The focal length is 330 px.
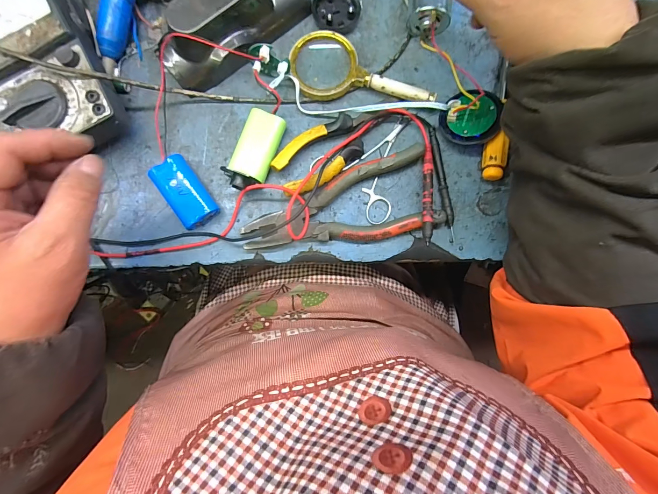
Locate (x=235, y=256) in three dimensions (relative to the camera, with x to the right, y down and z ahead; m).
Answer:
(-0.092, 0.009, 0.325)

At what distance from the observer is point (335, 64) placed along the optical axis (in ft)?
1.10

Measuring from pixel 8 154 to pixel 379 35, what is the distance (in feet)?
1.08

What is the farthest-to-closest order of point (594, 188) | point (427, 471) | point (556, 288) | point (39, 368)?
point (556, 288), point (594, 188), point (39, 368), point (427, 471)

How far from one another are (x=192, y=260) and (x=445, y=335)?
0.28 m

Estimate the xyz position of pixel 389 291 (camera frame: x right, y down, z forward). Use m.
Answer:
(0.068, 0.050, 0.370)

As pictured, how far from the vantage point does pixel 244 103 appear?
0.34m

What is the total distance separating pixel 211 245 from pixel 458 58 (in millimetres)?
321

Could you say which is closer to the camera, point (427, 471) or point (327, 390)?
point (427, 471)

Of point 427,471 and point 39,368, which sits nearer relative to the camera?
point 427,471

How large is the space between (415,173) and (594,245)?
0.16 meters

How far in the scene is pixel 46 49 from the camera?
0.924 ft

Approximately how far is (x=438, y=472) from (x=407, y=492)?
0.02 metres

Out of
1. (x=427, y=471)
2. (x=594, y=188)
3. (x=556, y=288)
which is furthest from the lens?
(x=556, y=288)

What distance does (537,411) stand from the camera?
212 mm

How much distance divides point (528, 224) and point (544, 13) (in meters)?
0.14

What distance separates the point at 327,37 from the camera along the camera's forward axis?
33.0 cm

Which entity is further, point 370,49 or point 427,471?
point 370,49

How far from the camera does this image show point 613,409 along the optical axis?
23.1 cm

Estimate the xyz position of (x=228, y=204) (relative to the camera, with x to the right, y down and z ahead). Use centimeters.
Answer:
(-10.0, -4.3, 32.9)

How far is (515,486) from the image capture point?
130 millimetres

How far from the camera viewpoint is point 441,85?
1.125ft

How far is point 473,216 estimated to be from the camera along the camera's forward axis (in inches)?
13.19
